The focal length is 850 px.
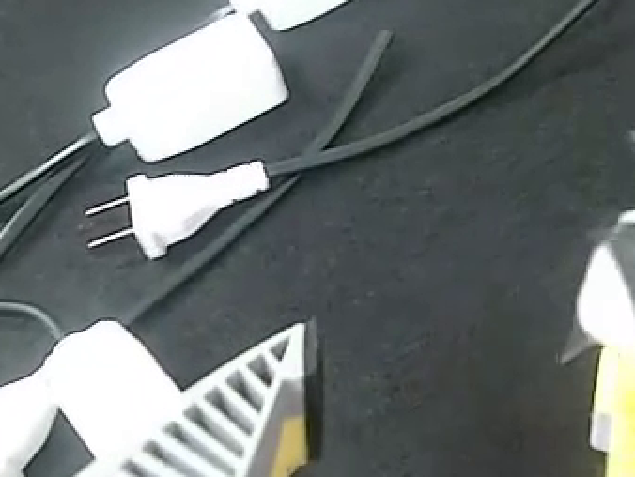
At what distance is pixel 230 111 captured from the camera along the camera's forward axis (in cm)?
26.4

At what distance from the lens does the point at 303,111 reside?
0.875 ft

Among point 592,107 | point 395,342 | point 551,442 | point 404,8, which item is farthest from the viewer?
point 404,8

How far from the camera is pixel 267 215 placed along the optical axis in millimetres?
247

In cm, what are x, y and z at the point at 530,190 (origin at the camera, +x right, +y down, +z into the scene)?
(5.8, -1.3, 23.0)

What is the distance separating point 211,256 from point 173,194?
21 mm

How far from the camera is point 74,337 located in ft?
0.71

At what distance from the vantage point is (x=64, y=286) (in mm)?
250

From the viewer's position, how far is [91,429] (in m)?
0.20

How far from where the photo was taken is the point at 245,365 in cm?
11.3

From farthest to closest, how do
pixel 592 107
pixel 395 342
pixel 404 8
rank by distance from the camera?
pixel 404 8 → pixel 592 107 → pixel 395 342

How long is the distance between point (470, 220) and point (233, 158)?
7.7 cm

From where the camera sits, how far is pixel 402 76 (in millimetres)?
266

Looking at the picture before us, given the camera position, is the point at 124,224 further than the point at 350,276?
Yes

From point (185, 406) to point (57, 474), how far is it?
0.13 metres

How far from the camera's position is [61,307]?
0.807 feet

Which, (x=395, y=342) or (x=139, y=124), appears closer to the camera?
(x=395, y=342)

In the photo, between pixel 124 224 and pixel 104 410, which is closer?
pixel 104 410

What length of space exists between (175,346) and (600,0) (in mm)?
169

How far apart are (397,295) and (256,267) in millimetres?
41

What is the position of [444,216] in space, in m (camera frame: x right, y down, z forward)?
(0.035, -0.006, 0.232)

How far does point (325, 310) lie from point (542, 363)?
0.06 meters

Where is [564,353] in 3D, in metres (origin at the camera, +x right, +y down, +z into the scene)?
(0.057, 0.027, 0.197)
